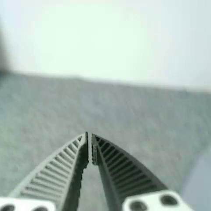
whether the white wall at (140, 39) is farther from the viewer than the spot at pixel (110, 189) Yep
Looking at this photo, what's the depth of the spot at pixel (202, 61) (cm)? It's roughly 45.5cm from the lens.
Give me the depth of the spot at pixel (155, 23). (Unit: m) I'd estimate 0.411m.
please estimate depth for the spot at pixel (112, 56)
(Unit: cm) 45.6cm.
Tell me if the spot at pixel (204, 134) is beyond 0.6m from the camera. Nope
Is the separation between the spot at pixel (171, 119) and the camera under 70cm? Yep
